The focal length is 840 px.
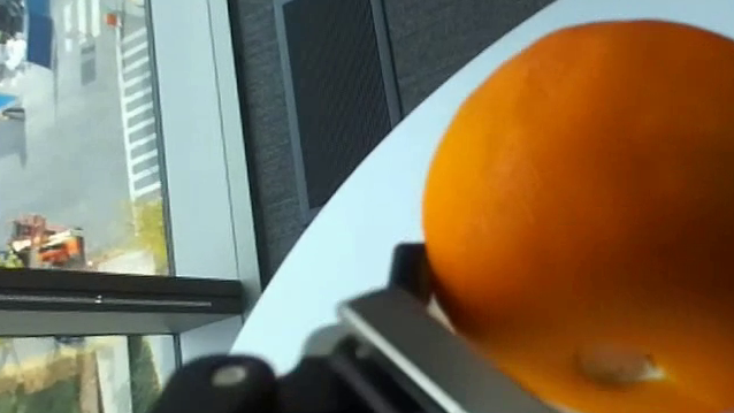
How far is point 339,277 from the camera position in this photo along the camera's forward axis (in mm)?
503

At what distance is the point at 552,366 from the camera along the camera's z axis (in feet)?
0.45

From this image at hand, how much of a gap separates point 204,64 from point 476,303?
1709 mm

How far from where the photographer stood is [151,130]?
6.096ft

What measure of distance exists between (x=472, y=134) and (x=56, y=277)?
1.34 m

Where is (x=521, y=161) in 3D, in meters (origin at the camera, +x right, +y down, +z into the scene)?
(0.024, -0.007, 0.126)

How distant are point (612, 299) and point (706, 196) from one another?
2.1 cm

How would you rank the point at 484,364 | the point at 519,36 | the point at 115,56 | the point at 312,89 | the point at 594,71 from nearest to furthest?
the point at 484,364 < the point at 594,71 < the point at 519,36 < the point at 312,89 < the point at 115,56

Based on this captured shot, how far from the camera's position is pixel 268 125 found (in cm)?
169.4

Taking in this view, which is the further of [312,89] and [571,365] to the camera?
[312,89]

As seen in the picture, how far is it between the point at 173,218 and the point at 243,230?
193 millimetres

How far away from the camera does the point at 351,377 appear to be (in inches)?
4.39

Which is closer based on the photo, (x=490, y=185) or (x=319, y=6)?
(x=490, y=185)

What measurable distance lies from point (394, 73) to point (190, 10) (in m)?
0.55

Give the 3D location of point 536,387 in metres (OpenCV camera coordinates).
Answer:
(0.029, 0.031, 0.143)

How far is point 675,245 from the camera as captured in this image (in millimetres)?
118

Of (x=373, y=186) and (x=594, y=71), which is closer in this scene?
(x=594, y=71)

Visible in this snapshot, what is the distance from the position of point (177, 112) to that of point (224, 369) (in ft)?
5.76

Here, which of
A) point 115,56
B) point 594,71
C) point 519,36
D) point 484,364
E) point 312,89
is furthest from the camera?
point 115,56

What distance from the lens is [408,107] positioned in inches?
58.41

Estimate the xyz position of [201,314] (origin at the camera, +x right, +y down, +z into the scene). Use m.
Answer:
(-0.301, 0.199, 1.627)

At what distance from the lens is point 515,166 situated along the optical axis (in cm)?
12.7

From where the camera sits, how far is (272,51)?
67.07 inches
